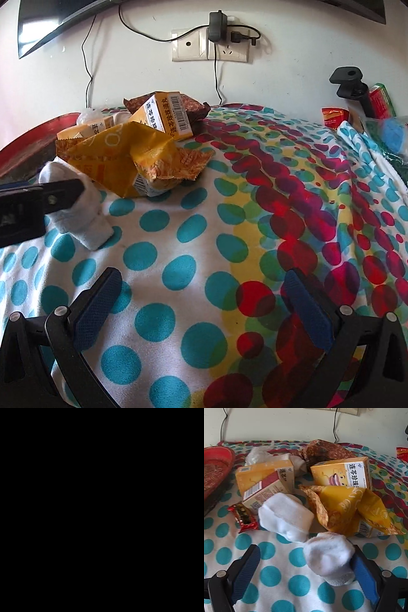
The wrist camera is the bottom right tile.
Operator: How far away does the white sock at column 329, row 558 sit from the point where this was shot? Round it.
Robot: 10 cm.
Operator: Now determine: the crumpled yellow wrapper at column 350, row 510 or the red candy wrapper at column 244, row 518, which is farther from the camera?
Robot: The red candy wrapper.
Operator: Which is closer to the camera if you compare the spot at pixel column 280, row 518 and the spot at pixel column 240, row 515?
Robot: The spot at pixel column 280, row 518.
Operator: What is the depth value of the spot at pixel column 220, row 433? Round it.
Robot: 37 cm.
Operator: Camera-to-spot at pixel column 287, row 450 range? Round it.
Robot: 35 cm.
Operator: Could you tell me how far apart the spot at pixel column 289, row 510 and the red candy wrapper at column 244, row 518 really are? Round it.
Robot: 7 cm.
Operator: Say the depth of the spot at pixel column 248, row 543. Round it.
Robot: 16 cm.
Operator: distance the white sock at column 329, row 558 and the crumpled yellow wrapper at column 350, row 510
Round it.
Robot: 6 cm.
